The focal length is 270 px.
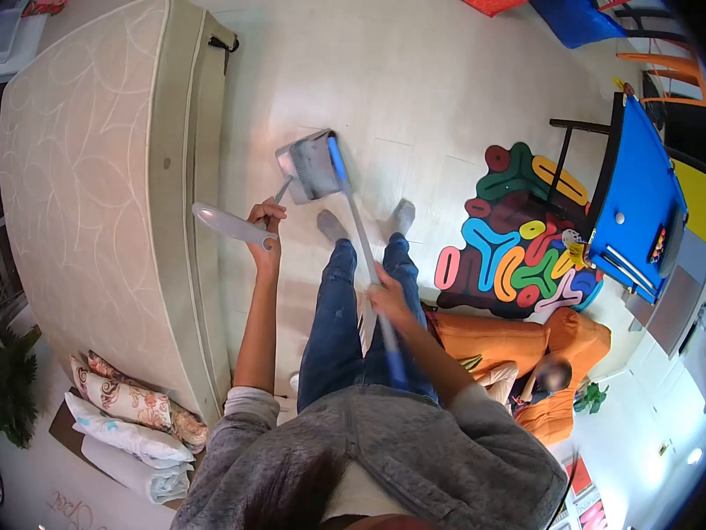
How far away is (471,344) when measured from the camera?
43.56 inches

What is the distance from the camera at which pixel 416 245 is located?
1.153 meters

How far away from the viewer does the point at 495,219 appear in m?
1.079

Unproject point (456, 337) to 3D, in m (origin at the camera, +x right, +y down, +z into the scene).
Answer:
(0.457, 0.314, 1.099)

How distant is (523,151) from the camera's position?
3.016 feet

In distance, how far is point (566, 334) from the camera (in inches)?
43.78

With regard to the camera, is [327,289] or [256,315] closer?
[256,315]

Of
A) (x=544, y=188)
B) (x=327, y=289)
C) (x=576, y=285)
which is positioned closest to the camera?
(x=327, y=289)

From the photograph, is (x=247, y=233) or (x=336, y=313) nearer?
(x=247, y=233)

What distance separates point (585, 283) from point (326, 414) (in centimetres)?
175.7

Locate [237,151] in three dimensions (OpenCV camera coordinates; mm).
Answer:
(-445, -443, 920)

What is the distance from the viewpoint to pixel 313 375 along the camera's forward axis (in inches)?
20.46

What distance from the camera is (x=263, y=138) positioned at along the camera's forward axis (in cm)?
90.9

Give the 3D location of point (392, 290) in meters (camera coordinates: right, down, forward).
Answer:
(0.076, 0.048, 0.515)

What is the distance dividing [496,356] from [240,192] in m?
1.375

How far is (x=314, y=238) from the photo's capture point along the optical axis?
3.538 feet

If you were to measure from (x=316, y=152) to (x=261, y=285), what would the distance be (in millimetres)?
704

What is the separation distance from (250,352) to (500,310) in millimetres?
1326

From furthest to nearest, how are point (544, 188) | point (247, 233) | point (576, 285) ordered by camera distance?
1. point (576, 285)
2. point (544, 188)
3. point (247, 233)

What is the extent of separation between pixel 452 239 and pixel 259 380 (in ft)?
3.283

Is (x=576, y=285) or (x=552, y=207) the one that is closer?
(x=552, y=207)

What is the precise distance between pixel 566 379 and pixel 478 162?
1.412 m

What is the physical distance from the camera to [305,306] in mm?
1175
